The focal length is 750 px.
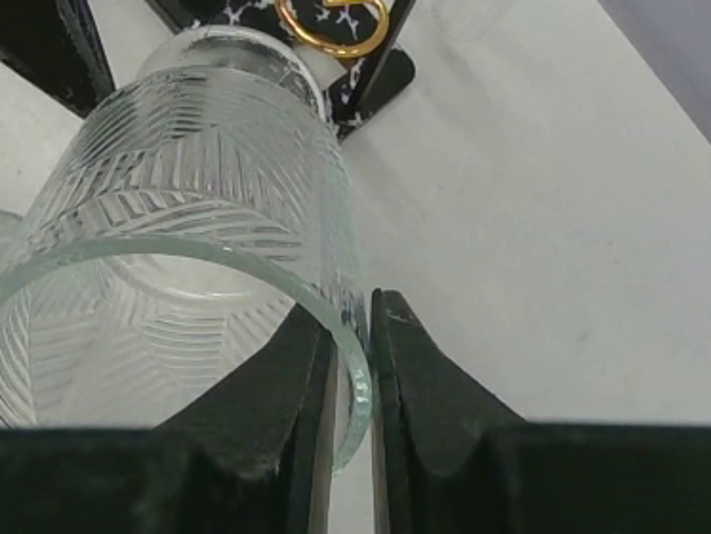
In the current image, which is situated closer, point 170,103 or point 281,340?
point 281,340

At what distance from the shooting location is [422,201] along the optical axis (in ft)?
2.043

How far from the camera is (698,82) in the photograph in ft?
2.330

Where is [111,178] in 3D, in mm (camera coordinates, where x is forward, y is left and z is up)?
(125, 41, 15)

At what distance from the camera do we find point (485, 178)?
643 mm

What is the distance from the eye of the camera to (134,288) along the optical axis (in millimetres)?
169

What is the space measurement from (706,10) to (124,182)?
0.670m

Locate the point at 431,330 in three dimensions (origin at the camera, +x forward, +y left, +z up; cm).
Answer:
(60.8, -6.1, -5.0)

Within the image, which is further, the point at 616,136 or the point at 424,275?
the point at 616,136

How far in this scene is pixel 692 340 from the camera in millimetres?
680

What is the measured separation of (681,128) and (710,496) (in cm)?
75.8

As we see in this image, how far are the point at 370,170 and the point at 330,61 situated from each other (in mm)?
96

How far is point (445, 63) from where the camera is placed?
2.127ft

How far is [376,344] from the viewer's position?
0.114 meters

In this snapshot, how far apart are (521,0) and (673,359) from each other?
0.355 m

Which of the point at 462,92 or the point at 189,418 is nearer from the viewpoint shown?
the point at 189,418

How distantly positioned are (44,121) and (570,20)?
0.476 m

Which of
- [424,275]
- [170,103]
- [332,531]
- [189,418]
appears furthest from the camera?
[424,275]

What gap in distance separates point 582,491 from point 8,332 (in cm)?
12.0

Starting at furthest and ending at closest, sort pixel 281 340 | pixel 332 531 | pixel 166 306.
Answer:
pixel 332 531 → pixel 166 306 → pixel 281 340

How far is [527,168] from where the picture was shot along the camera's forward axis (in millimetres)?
657

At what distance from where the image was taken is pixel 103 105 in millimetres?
156

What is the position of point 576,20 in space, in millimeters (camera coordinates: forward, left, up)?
(697, -211, 236)
